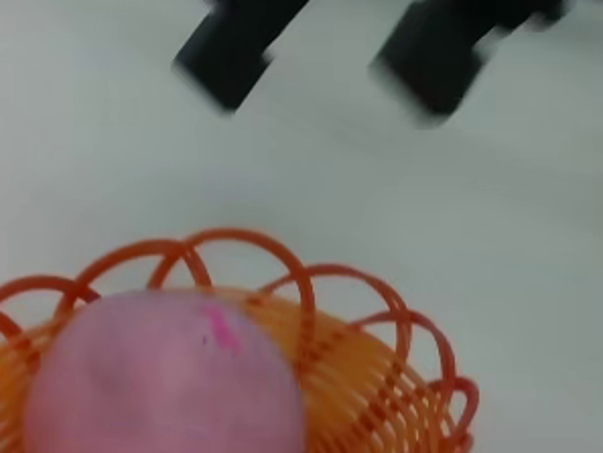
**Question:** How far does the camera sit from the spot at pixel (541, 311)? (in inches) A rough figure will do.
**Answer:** ~16 in.

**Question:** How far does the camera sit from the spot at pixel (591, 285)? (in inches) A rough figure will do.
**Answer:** ~17 in.

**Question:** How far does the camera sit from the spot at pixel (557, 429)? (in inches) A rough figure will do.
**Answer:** ~14 in.

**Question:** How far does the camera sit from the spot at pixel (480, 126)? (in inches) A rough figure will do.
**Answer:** ~22 in.

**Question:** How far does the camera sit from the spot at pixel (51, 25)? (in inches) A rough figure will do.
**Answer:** ~24 in.

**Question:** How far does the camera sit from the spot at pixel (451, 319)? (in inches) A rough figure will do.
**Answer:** ~16 in.

